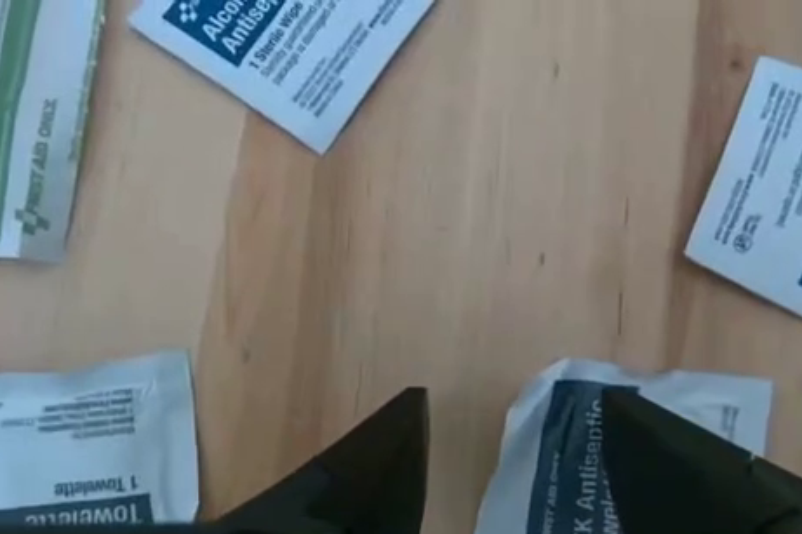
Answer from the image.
gripper lateral delta to the white packet near <54, 449> (cm; count right as positive)	-9
three-part fingertip move to the long pale greenish strip near <20, 26> (cm; use signs: + is right and down and forward)	-10, -7, +3
